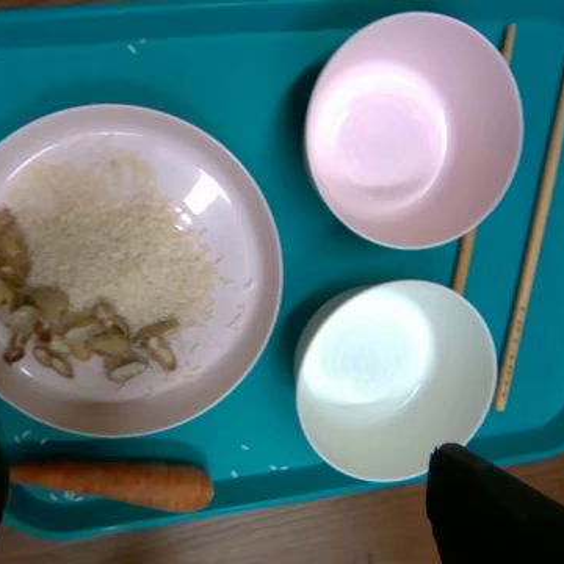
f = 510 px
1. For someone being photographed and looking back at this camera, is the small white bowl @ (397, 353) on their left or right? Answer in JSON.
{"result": "left"}
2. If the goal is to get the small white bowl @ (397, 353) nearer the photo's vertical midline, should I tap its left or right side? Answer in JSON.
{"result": "right"}
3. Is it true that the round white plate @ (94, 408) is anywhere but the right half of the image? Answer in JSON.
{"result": "yes"}
